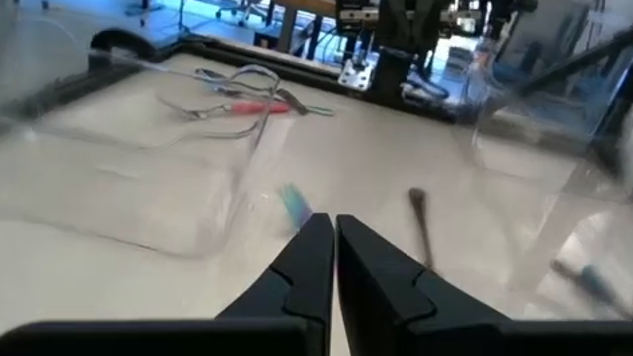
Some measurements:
What's the 3D distance the spot at <427, 147> to the spot at <249, 196>? Roughly is fine. Reply in plain English.
=> The straight-line distance between the spot at <427, 147> and the spot at <249, 196> is 338 millimetres.
Please estimate how far the spot at <48, 90> lies from the spot at <620, 210>. Roughly is fine. Reply in plain English.
=> The distance from the spot at <48, 90> to the spot at <620, 210> is 786 millimetres.
Find the distance between the spot at <481, 137> and the spot at <590, 114>. Roughly is fine. Reply in plain English.
=> Between the spot at <481, 137> and the spot at <590, 114>, the distance is 189 millimetres.
Which sits closer to the camera, the spot at <620, 210> or the spot at <48, 90>, in this frame? Reply in plain English.
=> Comparing the spot at <620, 210> with the spot at <48, 90>, the nearer to the camera is the spot at <48, 90>.
